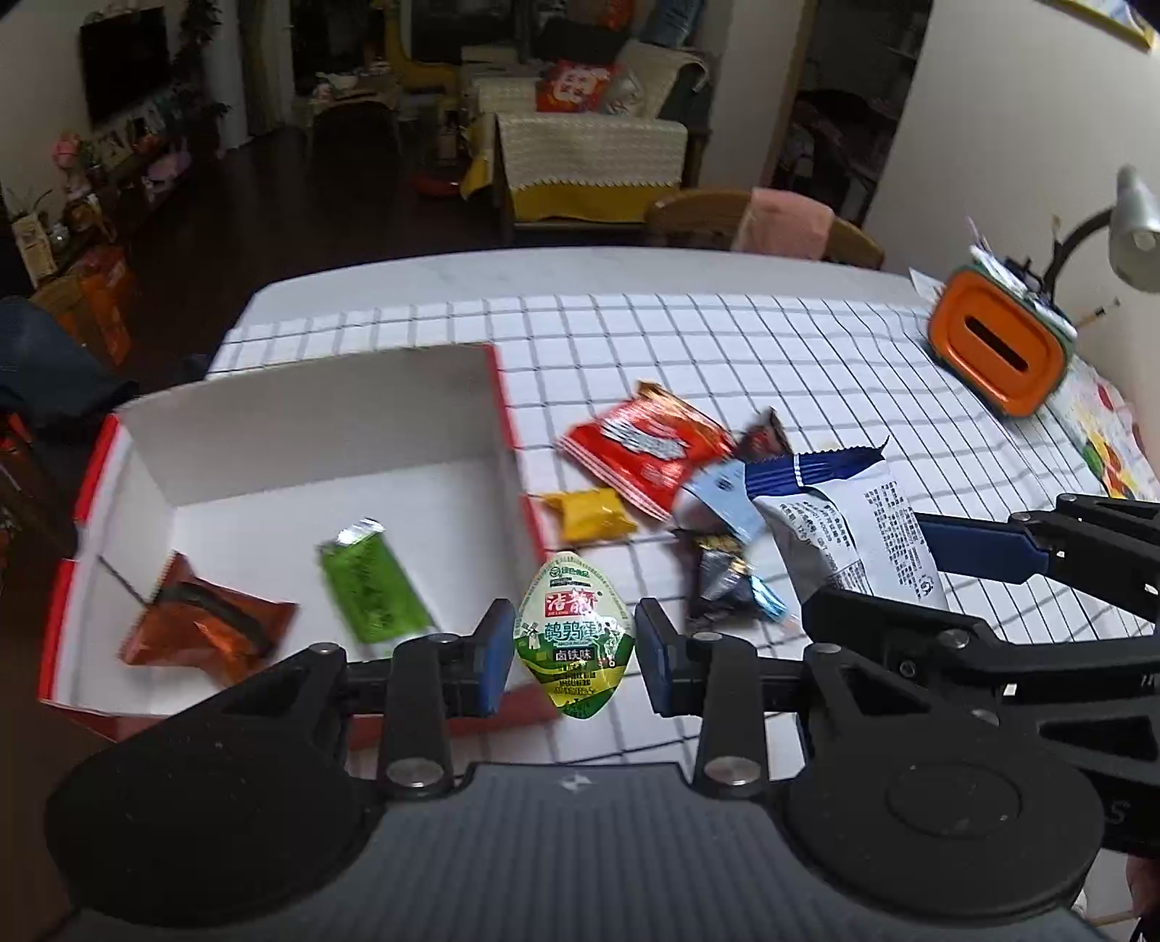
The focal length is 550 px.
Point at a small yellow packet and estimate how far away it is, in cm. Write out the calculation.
Location: (594, 514)
Opposite edges: (586, 491), (593, 540)
Size in pixels = √((593 - 586)² + (540 - 491)²) = 49 px
Actual size ≈ 3.5 cm
Distance = focal length × actual size / size in pixels = 550 × 3.5 / 49 = 39.3 cm
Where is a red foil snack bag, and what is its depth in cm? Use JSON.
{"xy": [195, 622], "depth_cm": 24.7}
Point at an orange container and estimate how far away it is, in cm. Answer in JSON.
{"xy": [988, 338], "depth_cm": 50.7}
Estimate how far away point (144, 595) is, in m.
0.283
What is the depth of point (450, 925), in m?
0.036
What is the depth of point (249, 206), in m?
2.328
